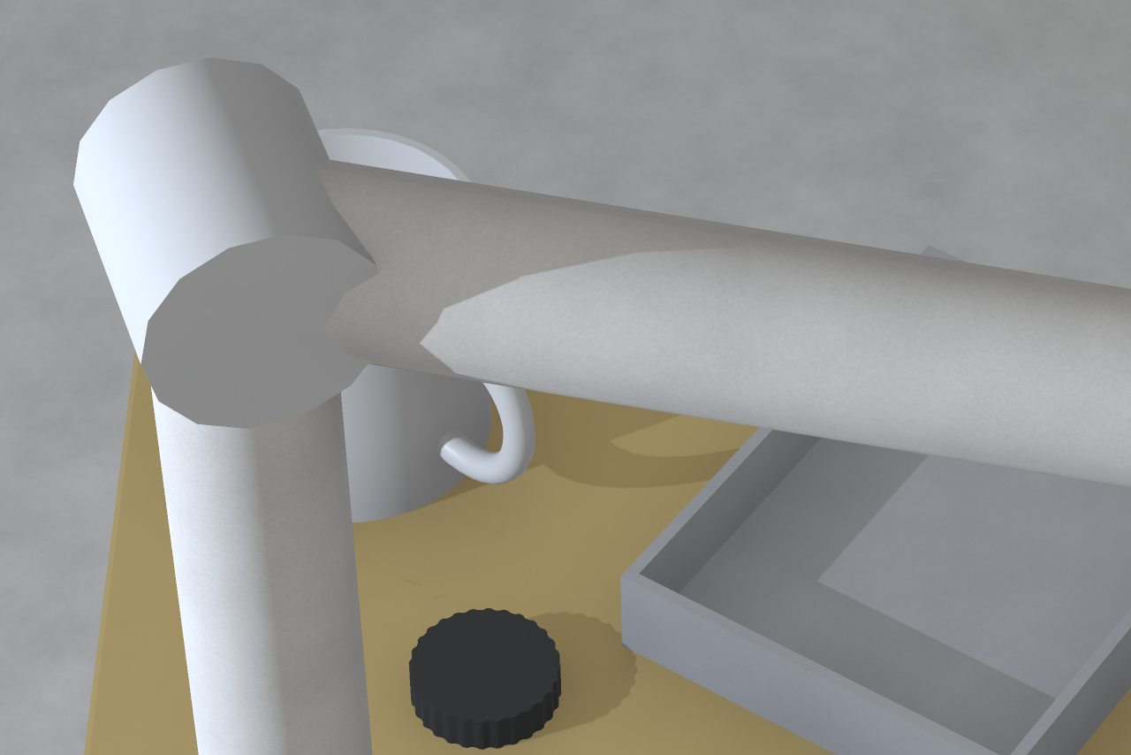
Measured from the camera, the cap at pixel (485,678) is 4.5 feet away.
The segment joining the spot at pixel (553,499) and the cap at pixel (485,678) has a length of 0.3 feet.
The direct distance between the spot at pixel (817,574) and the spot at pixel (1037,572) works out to 0.2 feet.
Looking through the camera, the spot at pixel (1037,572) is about 4.6 feet away.
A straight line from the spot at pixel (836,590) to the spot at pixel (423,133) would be 4.9 feet long.
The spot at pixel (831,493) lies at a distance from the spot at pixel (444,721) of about 0.5 feet.
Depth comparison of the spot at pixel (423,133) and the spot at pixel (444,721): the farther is the spot at pixel (423,133).
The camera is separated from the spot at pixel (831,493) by 4.7 feet.
